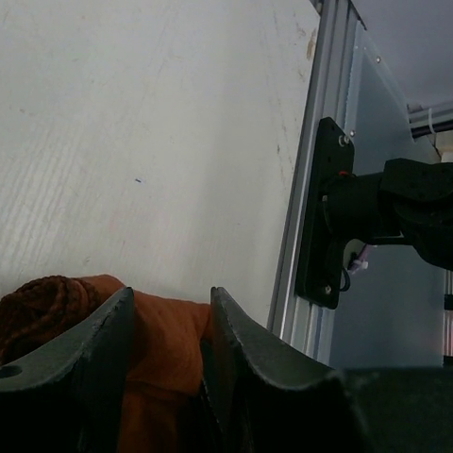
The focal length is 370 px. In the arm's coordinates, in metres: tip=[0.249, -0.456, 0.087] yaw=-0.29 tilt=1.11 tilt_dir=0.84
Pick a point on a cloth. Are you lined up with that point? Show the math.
Cloth: at (164, 375)
Spot straight below the gripper: (103, 285)
Error right in the picture: about 0.034 m
Error up in the picture: about -0.049 m
Picture right, in the arm's axes = (cos(yaw), sin(yaw)) = (cos(-0.29), sin(-0.29)) = (0.958, -0.286)
Picture up, in the arm's axes = (-sin(yaw), cos(yaw)) = (0.286, 0.958)
Move = error right * picture right + error up * picture up = 0.034 * (0.958, -0.286) + (-0.049) * (0.286, 0.958) = (0.019, -0.057) m
New position = tip + move = (0.249, -0.456) + (0.019, -0.057) = (0.268, -0.513) m
Distance to move = sqrt(0.019^2 + (-0.057)^2) = 0.060 m
Lined up (within 0.02 m)? 0.060 >= 0.02, so no
